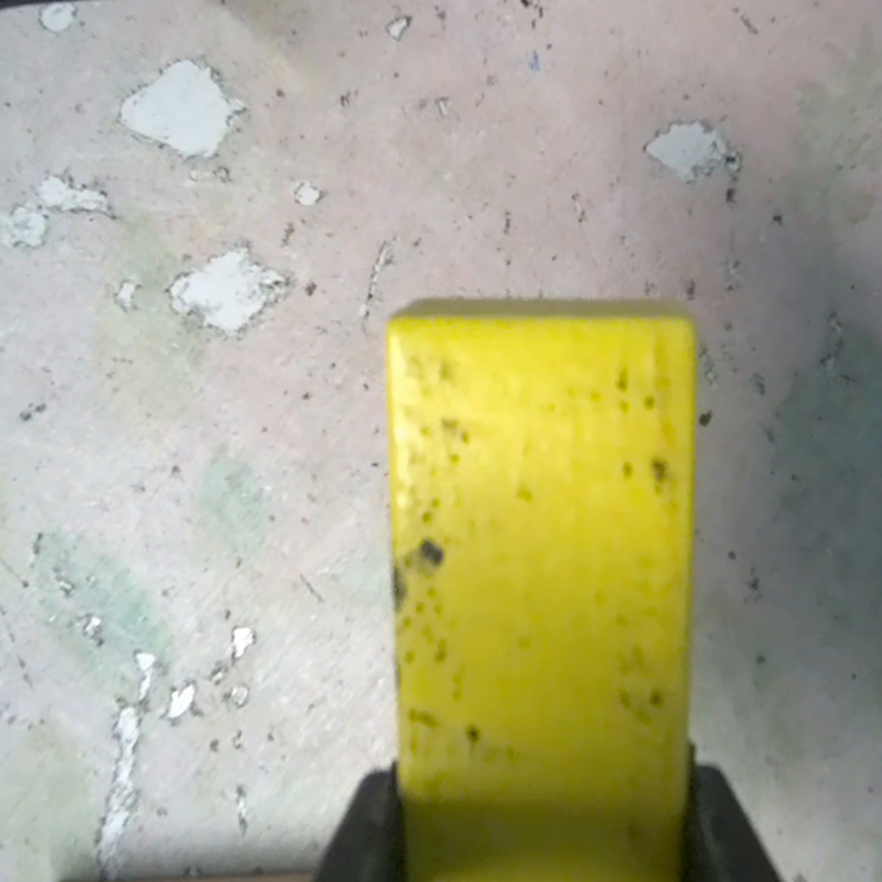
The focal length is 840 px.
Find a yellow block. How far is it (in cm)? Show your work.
Pixel: (540, 399)
Endpoints: (399, 675), (687, 675)
Size in the image = 687 − 399 = 288 px
Physical size ≈ 2.8 cm
Depth = focal length × physical size / size in the image = 840 × 2.8 / 288 = 8.2 cm
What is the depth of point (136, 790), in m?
0.164
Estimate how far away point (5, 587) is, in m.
0.169
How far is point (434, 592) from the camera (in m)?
0.081
